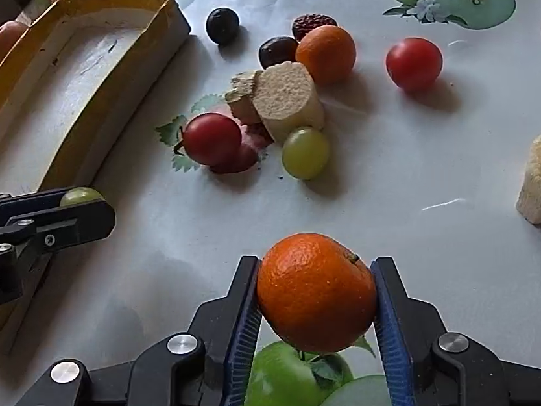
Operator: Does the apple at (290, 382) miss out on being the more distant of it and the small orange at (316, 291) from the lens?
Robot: no
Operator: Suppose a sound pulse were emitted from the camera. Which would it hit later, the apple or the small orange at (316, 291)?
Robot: the apple
